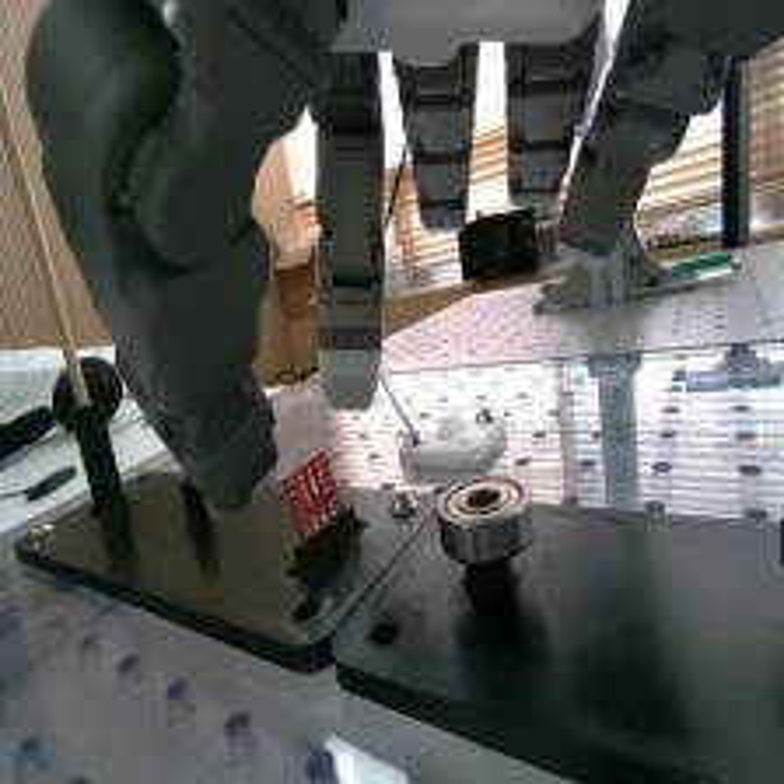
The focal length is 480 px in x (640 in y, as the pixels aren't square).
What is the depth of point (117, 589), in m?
0.168
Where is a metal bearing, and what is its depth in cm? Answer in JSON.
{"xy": [481, 519], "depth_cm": 11.1}
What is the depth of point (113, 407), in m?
0.856
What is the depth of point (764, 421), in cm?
17.7
